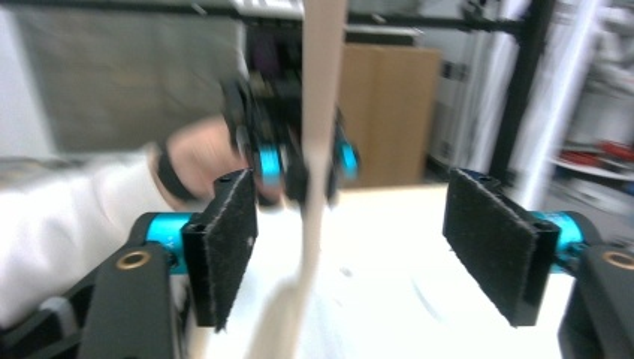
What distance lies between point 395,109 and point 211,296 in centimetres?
186.1

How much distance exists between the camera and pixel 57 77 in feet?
7.37

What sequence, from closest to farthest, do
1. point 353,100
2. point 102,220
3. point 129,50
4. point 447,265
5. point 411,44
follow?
point 102,220 → point 447,265 → point 353,100 → point 411,44 → point 129,50

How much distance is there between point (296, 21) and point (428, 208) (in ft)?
1.52

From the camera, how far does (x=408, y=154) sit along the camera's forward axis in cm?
196.5

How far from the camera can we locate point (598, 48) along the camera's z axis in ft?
7.17

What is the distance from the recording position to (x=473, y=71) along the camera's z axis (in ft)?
6.20

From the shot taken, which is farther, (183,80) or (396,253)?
(183,80)

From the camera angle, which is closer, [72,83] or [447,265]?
[447,265]

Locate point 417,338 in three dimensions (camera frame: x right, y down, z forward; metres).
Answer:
(0.105, 0.166, 0.337)

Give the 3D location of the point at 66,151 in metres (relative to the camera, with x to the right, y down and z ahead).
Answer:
(-1.895, -0.206, 2.442)

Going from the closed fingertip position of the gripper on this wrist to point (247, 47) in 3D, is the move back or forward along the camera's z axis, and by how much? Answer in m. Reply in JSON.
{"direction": "forward", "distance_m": 0.108}

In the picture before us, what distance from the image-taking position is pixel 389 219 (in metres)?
0.56

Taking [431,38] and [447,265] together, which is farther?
[431,38]

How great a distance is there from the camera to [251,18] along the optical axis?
218mm

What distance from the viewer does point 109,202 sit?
1.004ft

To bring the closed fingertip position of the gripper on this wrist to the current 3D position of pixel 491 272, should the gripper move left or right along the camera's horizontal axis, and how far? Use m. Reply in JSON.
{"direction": "right", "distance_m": 0.040}

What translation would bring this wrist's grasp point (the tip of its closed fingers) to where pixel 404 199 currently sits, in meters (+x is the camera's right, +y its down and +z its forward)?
(0.160, 0.033, 0.515)

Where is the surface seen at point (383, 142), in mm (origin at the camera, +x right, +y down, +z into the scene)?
(386, -209, 1884)

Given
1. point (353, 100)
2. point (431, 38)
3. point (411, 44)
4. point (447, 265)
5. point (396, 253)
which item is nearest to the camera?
point (447, 265)

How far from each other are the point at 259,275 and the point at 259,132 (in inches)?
10.43

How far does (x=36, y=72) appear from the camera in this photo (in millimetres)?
2203

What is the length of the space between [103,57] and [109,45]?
9.5 centimetres

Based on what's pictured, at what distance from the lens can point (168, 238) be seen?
0.246 ft

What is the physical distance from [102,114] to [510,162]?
8.753 ft

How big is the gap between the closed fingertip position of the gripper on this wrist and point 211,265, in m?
0.05

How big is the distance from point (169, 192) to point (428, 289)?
309mm
